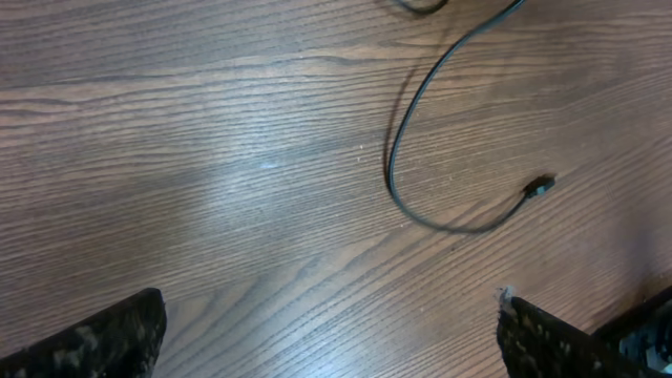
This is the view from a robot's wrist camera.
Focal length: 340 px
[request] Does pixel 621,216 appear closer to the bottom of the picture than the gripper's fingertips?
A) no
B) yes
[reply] A)
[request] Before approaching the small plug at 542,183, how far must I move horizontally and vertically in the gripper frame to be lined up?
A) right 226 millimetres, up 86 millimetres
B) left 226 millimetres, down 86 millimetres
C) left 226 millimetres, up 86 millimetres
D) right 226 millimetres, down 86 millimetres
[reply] D)
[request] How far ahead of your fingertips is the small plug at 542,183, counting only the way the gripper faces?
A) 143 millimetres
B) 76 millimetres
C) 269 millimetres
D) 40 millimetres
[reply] C)
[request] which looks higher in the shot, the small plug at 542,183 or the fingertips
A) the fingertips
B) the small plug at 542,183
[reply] B)
